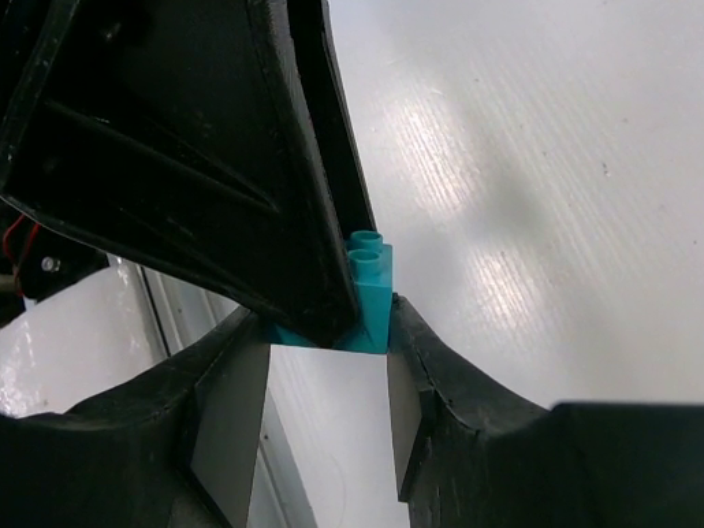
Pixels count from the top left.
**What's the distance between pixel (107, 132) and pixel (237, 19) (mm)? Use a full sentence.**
Between pixel (107, 132) and pixel (237, 19), the distance is 34 mm.

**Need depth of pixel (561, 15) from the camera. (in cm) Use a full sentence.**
The range from the camera to pixel (561, 15) is 33 cm.

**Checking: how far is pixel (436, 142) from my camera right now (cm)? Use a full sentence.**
Pixel (436, 142) lies at roughly 34 cm from the camera.

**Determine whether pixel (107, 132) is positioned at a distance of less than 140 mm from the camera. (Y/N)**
Y.

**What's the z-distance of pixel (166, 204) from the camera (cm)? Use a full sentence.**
Seen from the camera, pixel (166, 204) lies at a depth of 11 cm.

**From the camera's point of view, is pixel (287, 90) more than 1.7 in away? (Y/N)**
Y.

